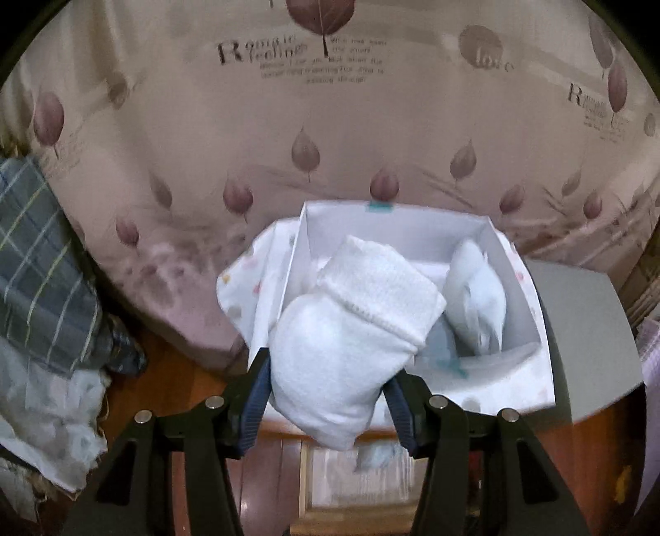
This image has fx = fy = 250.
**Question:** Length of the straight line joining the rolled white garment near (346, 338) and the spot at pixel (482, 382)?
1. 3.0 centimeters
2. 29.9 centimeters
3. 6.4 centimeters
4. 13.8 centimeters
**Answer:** 2.

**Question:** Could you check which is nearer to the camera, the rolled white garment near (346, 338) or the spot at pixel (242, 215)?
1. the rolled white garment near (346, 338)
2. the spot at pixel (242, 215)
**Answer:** 1.

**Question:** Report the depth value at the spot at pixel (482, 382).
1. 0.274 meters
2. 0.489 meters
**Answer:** 1.

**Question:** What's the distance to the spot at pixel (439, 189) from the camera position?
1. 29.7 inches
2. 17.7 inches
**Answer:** 2.

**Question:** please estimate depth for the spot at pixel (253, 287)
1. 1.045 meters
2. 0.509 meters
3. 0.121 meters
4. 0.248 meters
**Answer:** 2.

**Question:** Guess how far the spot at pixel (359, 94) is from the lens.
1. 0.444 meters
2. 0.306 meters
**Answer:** 2.

